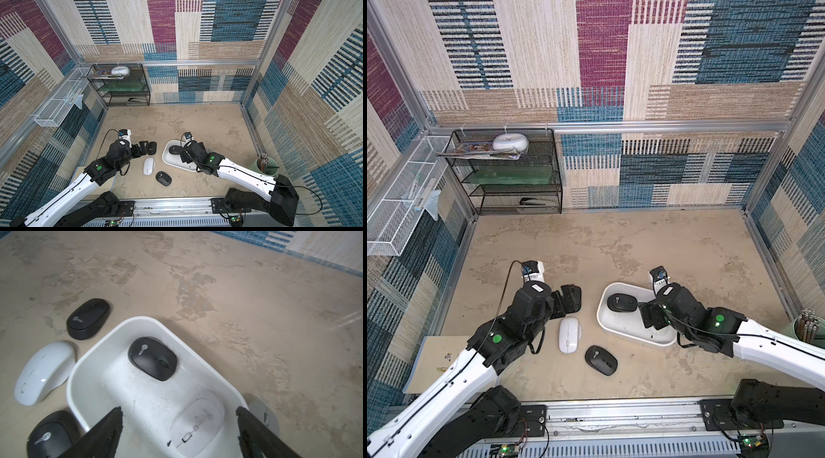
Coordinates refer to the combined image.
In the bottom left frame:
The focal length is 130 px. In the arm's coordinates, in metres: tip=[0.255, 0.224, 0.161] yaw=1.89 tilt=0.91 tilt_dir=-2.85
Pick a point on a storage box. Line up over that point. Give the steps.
Storage box: at (141, 318)
Spot straight below the gripper: (176, 412)
Offset right in the picture ≈ -0.065 m
Offset up in the picture ≈ 0.138 m
Picture right, in the arm's axes = (cos(yaw), sin(yaw)) = (cos(1.89), sin(1.89)) = (-0.314, 0.949)
Picture up, in the arm's axes = (-sin(yaw), cos(yaw)) = (-0.949, -0.314)
Move = offset right × picture right + offset up × picture up = -0.065 × (-0.314, 0.949) + 0.138 × (-0.949, -0.314) = (-0.111, -0.105) m
Target = tip + move = (0.255, 0.224) + (-0.111, -0.105) = (0.144, 0.119) m
Distance to move = √((-0.111)² + (-0.105)²) = 0.153 m
Lined up before the move (within 0.02 m)? 0.153 ≥ 0.02, so no
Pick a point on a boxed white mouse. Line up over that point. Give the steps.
Boxed white mouse: at (195, 423)
Spot straight below the gripper: (176, 412)
Offset right in the picture ≈ 0.031 m
Offset up in the picture ≈ -0.014 m
Picture right, in the arm's axes = (cos(yaw), sin(yaw)) = (cos(1.89), sin(1.89)) = (-0.314, 0.949)
Picture up, in the arm's axes = (-sin(yaw), cos(yaw)) = (-0.949, -0.314)
Move = offset right × picture right + offset up × picture up = 0.031 × (-0.314, 0.949) + (-0.014) × (-0.949, -0.314) = (0.004, 0.034) m
Target = tip + move = (0.255, 0.224) + (0.004, 0.034) = (0.259, 0.258) m
Distance to move = √(0.004² + 0.034²) = 0.034 m
Lined up before the move (within 0.02 m)? 0.034 ≥ 0.02, so no
